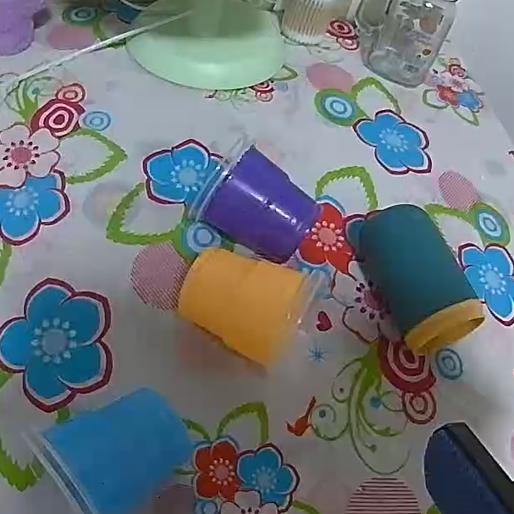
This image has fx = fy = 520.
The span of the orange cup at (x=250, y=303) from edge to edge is 7.8 cm.
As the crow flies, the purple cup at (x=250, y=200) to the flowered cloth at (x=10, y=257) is 18.5 cm.
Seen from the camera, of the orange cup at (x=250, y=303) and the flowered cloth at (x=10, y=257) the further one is the flowered cloth.
